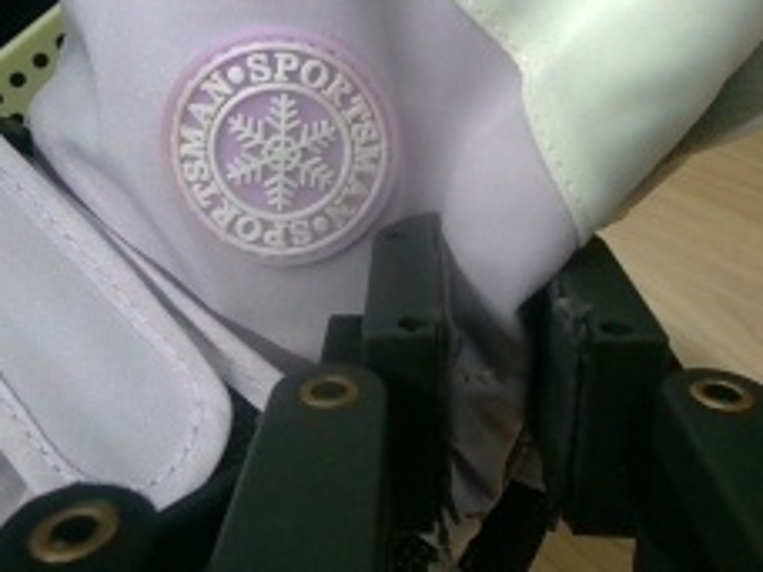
true width of the round snowflake badge at pixel x=279, y=145: 0.025 metres
lens-to-round snowflake badge at pixel x=279, y=145 distance: 0.082 metres
